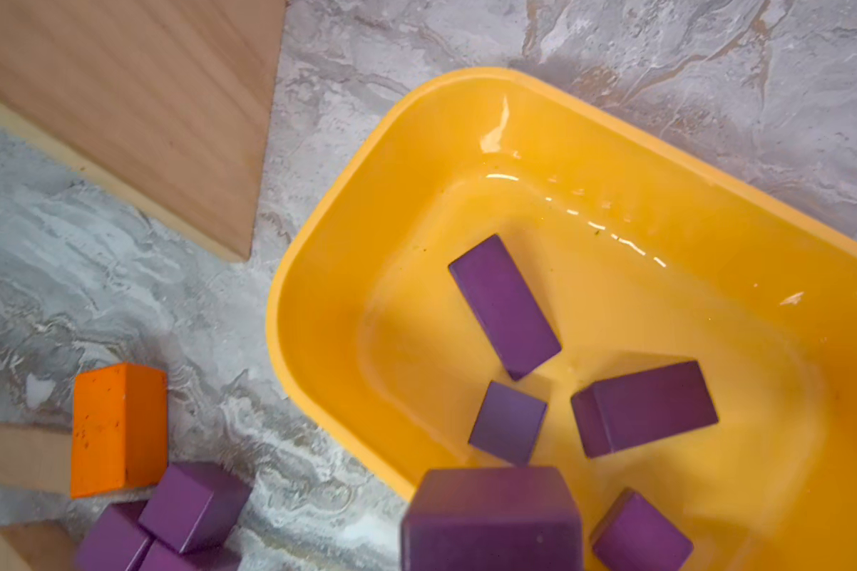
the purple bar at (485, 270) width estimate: 29mm
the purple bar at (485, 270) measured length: 63mm
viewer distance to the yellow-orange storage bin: 243mm
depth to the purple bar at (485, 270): 237mm
